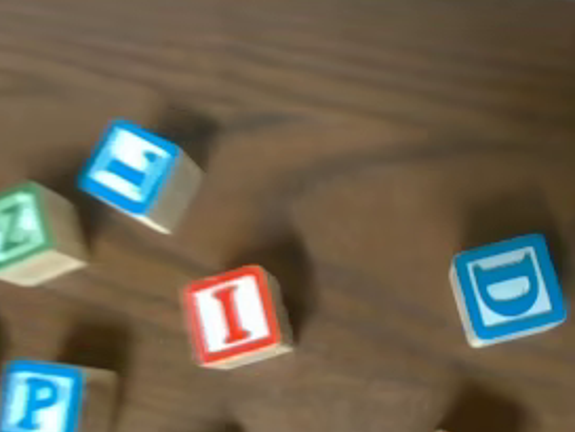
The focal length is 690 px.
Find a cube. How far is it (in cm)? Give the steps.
Pixel: (506, 283)
Endpoints: (458, 304), (555, 276)
Span in the image = √((555 − 458)² + (304 − 276)²) = 101 px
True span ≈ 3.2 cm
Depth = focal length × true span ÷ span in the image = 690 × 3.2 ÷ 101 = 21.9 cm
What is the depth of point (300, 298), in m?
0.268
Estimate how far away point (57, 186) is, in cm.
29.7
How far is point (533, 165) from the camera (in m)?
0.260
